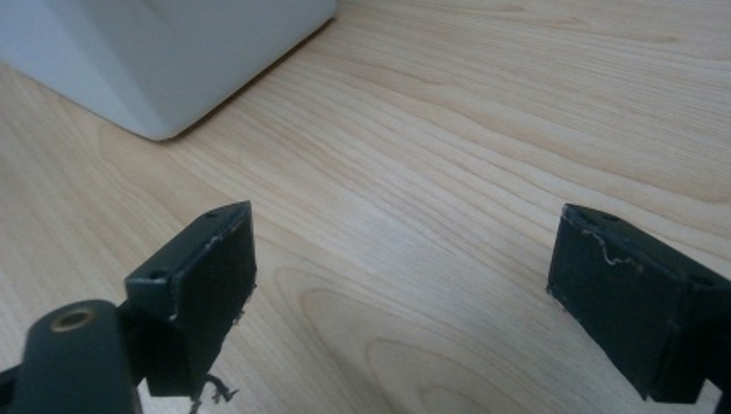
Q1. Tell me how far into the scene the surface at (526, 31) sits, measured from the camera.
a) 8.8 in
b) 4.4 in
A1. a) 8.8 in

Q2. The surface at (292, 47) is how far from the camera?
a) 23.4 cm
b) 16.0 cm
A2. a) 23.4 cm

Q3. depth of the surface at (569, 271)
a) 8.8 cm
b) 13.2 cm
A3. a) 8.8 cm

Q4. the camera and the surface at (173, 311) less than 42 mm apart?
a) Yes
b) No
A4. b) No

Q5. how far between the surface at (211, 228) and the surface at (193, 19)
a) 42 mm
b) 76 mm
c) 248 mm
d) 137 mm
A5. d) 137 mm

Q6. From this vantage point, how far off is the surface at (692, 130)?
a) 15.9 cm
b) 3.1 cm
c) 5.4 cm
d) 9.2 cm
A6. a) 15.9 cm

